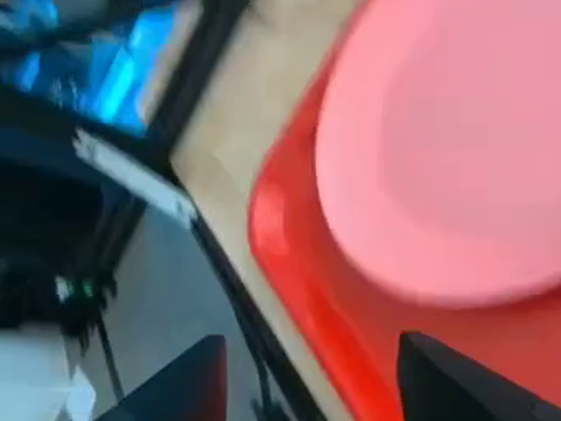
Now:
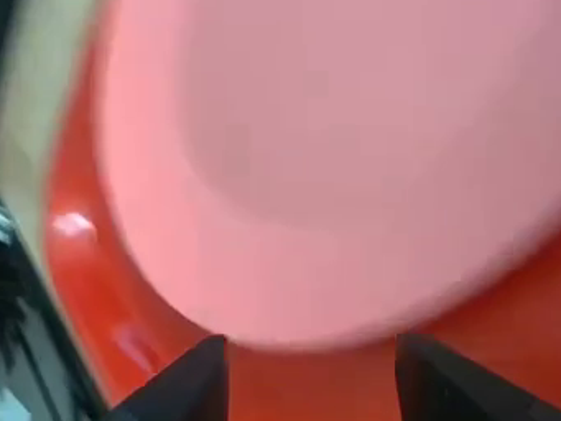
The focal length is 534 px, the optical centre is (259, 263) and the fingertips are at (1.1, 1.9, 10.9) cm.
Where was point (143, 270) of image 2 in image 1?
[340, 241]
